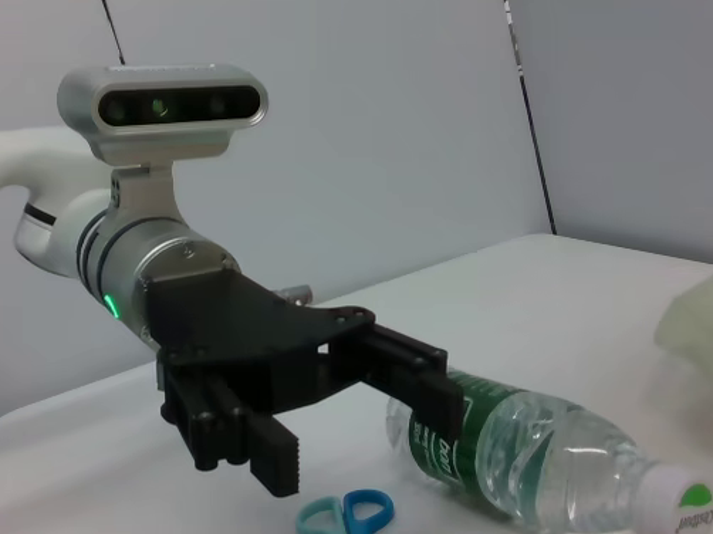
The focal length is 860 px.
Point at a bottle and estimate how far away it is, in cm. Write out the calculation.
Location: (548, 463)
Edges: (522, 523), (578, 407)
Apparent size = sqrt((578 - 522)^2 + (523 - 407)^2) = 129 px
Real size: about 6.0 cm
Distance = focal length * real size / apparent size = 860 * 6.0 / 129 = 40.0 cm
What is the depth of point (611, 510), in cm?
36.6
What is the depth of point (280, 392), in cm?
31.1
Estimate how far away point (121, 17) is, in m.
0.827
